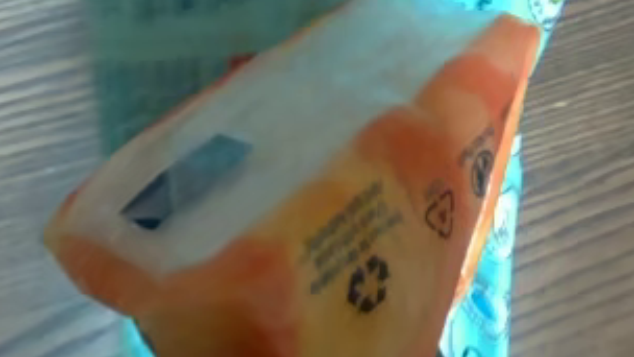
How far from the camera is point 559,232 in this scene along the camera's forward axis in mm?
247

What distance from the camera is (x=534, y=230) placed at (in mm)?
245

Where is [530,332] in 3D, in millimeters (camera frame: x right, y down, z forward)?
(82, 59, 264)

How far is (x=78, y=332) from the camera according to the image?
228 millimetres

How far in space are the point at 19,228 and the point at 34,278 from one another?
1.8cm

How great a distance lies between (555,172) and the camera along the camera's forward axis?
0.776ft

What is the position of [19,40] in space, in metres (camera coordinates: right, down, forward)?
(-0.083, -0.039, 0.186)

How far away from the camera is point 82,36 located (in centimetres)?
18.9

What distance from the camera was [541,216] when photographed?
24.3 cm

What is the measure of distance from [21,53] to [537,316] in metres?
0.20

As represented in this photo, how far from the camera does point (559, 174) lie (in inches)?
9.34

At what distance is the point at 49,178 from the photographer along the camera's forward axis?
204 millimetres

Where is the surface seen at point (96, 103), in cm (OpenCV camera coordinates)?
(-6.4, -2.2, 19.6)

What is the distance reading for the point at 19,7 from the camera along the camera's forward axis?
7.20 inches
